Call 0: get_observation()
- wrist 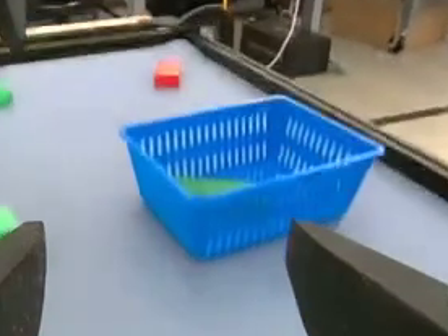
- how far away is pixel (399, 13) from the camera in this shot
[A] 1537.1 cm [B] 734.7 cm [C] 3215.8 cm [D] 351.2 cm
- D
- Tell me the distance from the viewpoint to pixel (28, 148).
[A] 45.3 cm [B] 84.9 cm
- A
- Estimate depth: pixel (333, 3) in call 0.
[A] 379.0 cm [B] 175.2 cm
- A
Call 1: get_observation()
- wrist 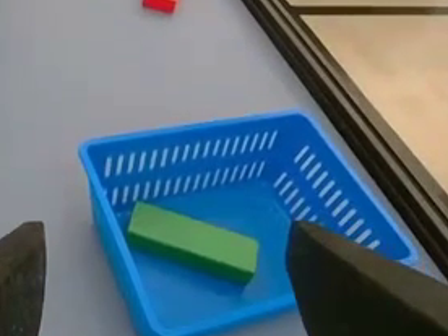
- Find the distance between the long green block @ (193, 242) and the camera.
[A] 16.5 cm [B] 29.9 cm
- B
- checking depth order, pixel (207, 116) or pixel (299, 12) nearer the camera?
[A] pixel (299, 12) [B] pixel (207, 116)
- B
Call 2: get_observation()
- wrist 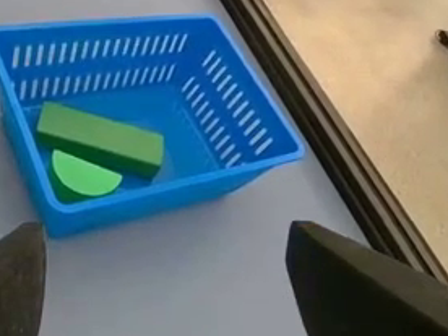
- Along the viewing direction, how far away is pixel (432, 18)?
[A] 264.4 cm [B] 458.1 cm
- A
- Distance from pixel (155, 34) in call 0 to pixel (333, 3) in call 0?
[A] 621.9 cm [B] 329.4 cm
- B
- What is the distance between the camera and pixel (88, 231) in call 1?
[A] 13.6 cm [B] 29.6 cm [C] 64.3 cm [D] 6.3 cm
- B
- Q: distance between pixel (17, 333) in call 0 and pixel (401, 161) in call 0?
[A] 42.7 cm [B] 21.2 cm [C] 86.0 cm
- A
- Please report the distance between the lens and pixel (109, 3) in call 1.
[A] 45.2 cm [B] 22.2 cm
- A
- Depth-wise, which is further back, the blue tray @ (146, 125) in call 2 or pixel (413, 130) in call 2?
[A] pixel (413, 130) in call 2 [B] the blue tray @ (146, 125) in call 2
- A
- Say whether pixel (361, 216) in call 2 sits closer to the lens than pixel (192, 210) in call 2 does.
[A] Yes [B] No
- B
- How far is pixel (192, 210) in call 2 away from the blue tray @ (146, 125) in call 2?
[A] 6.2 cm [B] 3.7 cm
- A
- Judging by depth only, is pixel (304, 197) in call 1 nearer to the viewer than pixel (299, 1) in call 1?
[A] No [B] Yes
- B
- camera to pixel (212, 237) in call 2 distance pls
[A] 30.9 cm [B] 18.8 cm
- A
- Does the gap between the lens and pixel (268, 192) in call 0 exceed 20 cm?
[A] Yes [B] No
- A
